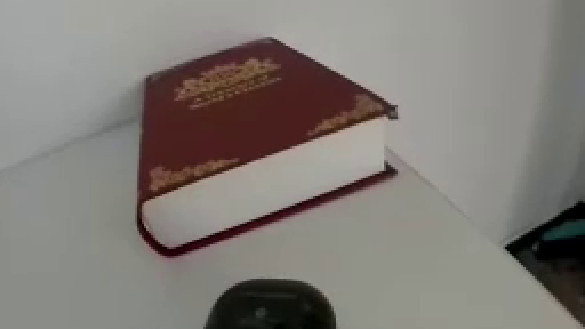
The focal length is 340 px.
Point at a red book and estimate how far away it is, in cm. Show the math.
Pixel: (254, 133)
Edge pixels: (139, 174), (369, 91)
Size in pixels = √((369 − 139)² + (174 − 91)²) = 245 px
True size ≈ 17.1 cm
Depth = focal length × true size / size in pixels = 340 × 17.1 / 245 = 23.7 cm
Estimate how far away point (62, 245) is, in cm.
26.8
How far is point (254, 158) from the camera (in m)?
0.203
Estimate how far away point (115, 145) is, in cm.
40.2
